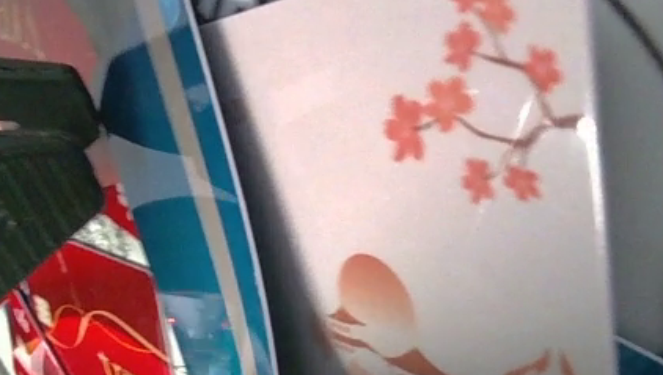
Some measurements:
### Compute the norm of the vector from the pale blossom card at (454, 242) to the teal card at (170, 211). (in cm)
5.7

### Report the depth difference of the teal card at (170, 211) with respect to the pale blossom card at (454, 242). (in cm)
4.2

### How distant is point (234, 206) from point (450, 192)? (in cm)
3.4

### What depth does the camera see point (137, 360) at? (in cm)
14.8

